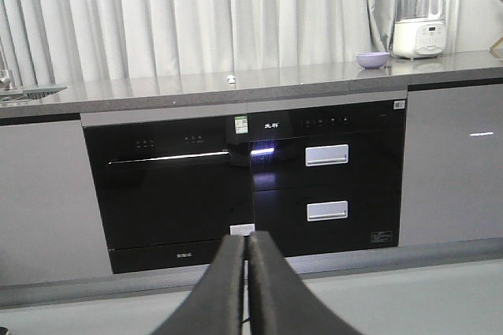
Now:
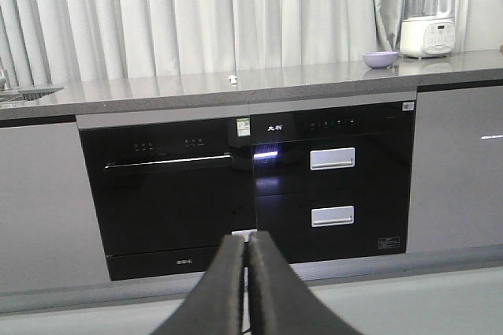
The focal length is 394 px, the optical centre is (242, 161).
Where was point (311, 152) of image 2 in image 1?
[306, 149]
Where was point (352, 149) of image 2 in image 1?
[346, 146]
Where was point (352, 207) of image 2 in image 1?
[345, 202]
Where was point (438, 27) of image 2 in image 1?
[429, 29]
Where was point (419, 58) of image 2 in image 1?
[411, 59]
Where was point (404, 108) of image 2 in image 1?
[395, 106]
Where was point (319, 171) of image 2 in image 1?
[314, 167]
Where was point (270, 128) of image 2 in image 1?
[267, 125]
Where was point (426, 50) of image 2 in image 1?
[418, 51]
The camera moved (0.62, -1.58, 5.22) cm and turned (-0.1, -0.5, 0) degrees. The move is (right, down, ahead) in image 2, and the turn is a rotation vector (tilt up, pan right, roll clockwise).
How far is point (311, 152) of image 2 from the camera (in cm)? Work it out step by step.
Same point in image 1: (306, 149)
Lens distortion: small
Without the rotation = (306, 149) rotated by (0.1, 0.5, 0) degrees = (310, 148)
Parallax in y = 148 - 152 = -4 px, too small to triangulate
Depth by eye ~ 142.0 cm
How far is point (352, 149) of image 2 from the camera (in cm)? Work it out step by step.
Same point in image 1: (346, 146)
Lens distortion: small
Without the rotation = (346, 146) rotated by (0.1, 0.5, 0) degrees = (350, 145)
Parallax in y = 145 - 149 = -4 px, too small to triangulate
Depth by eye ~ 142.9 cm
